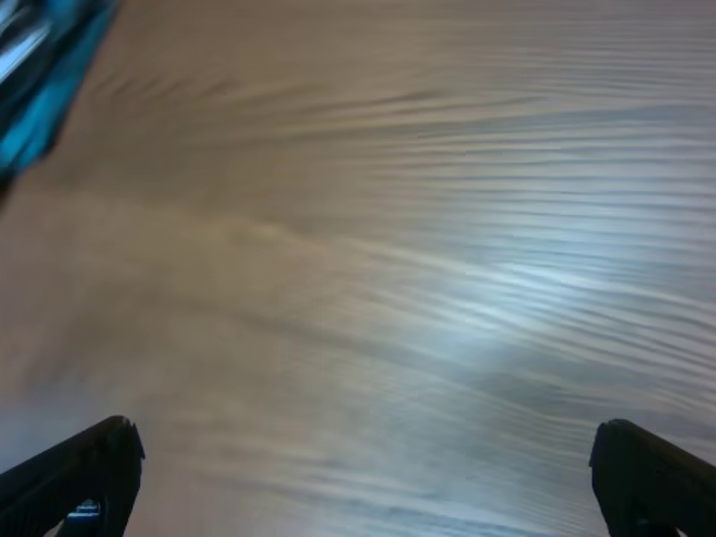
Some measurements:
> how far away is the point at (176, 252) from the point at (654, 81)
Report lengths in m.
0.386 m
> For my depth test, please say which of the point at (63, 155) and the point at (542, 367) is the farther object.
the point at (63, 155)
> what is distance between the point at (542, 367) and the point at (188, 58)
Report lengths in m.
0.399 m
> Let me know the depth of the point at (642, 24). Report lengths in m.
0.313 m
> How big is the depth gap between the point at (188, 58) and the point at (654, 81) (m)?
0.137 m
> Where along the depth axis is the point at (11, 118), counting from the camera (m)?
0.466 m
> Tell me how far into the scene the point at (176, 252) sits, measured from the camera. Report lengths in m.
0.427 m
